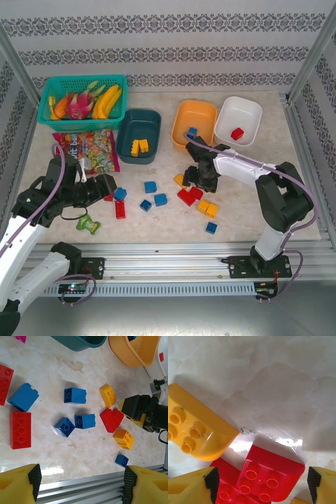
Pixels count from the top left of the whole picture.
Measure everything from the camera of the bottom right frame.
### how far forward must the claw go to be level with the yellow lego at column 193, row 425
Report lengths in cm.
Approximately 1.5 cm

### Would you say the yellow lego at column 193, row 425 is left or right of the gripper?
Left

### What's the planar correction from the current tool axis to the red lego at column 271, row 474, in cm?
0.6 cm right, 0.5 cm down

### In the gripper's own coordinates, how far up or down is the yellow lego at column 193, row 425 from its approach axis, in cm?
2.9 cm up

